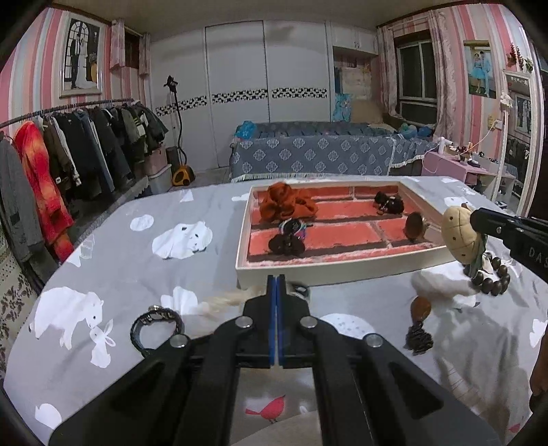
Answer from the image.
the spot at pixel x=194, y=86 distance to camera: 2.6 m
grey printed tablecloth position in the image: x=137, y=268
